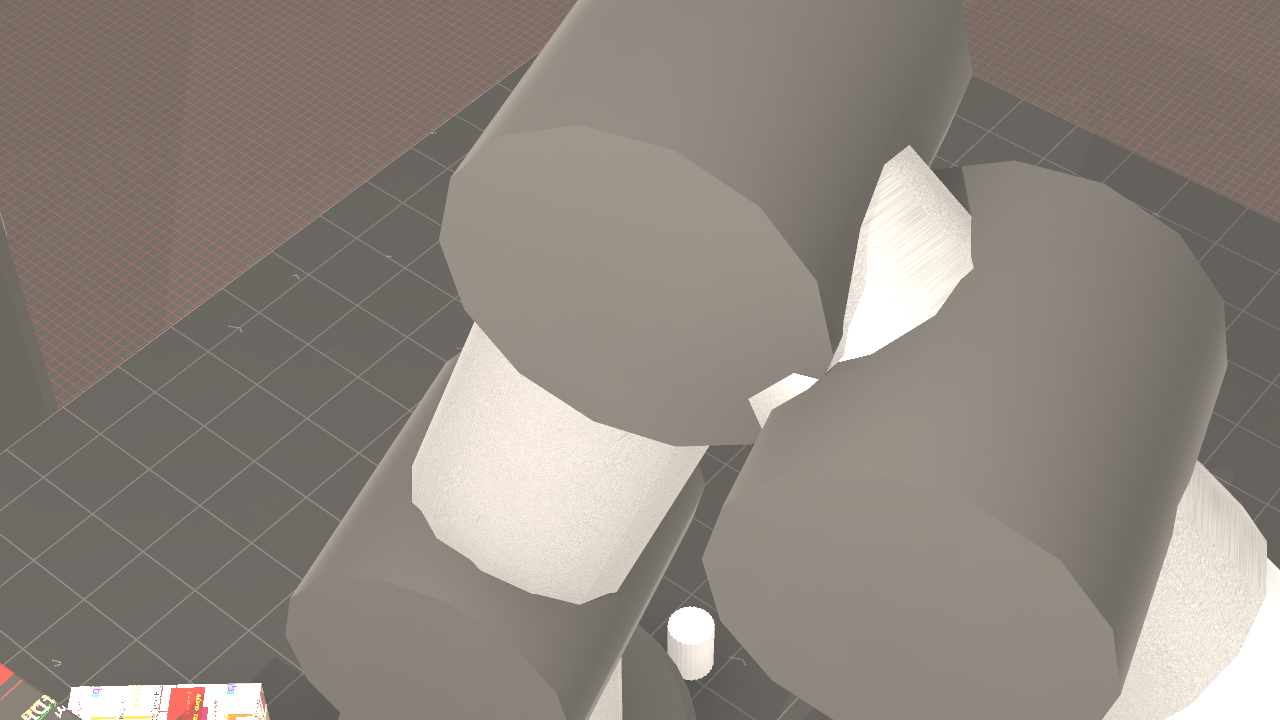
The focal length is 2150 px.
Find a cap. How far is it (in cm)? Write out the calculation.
Location: (691, 642)
Edge pixels: (689, 679), (692, 607)
Size in the image = √((692 − 689)² + (679 − 607)²) = 72 px
Actual size ≈ 2.9 cm
Depth = focal length × actual size / size in the image = 2150 × 2.9 / 72 = 86.6 cm
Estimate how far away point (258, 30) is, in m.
2.461
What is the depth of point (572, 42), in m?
0.515
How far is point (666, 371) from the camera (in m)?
0.528
